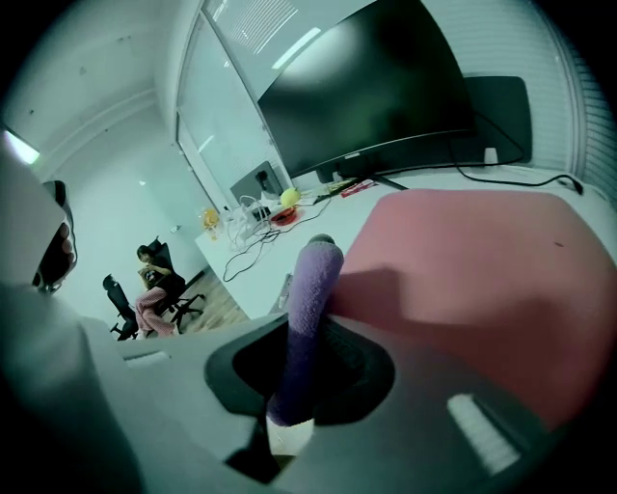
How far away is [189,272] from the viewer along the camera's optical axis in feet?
8.039

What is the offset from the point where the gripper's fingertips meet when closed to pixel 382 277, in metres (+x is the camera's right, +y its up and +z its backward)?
(0.101, 0.011, -0.061)

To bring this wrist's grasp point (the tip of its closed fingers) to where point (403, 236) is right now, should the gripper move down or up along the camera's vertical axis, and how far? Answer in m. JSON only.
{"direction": "up", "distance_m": 0.064}

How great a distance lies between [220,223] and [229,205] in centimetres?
121.8

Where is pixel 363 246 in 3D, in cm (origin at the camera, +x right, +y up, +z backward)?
(9.3, -0.4, -22.9)

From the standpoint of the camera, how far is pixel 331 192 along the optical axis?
0.522 metres

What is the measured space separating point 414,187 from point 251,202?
128.8 centimetres

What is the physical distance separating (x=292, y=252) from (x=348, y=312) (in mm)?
197

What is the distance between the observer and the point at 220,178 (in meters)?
1.514

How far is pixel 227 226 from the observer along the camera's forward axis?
75.6cm

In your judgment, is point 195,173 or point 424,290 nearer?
point 424,290

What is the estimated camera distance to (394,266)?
6.73 inches

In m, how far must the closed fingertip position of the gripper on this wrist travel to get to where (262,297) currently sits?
0.158

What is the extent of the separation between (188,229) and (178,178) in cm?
96.4

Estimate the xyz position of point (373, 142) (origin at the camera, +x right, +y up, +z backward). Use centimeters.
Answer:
(18.3, 27.7, -33.3)

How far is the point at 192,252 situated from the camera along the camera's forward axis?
95.89 inches

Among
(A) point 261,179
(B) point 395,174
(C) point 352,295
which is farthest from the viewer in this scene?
(A) point 261,179

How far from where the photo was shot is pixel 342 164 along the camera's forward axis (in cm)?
55.8

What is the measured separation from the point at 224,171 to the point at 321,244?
168.6 cm

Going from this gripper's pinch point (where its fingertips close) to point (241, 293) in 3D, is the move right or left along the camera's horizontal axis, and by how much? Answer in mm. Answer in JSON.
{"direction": "left", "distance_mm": 126}

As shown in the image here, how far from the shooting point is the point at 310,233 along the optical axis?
0.356m

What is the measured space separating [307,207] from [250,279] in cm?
33.6

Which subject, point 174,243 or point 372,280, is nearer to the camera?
point 372,280

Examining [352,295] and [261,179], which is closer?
[352,295]

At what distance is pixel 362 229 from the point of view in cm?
26.9

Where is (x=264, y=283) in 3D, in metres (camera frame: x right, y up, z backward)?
(-0.082, -0.077, -0.275)

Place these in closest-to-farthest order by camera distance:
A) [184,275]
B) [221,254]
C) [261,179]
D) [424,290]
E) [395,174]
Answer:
[424,290], [395,174], [221,254], [261,179], [184,275]
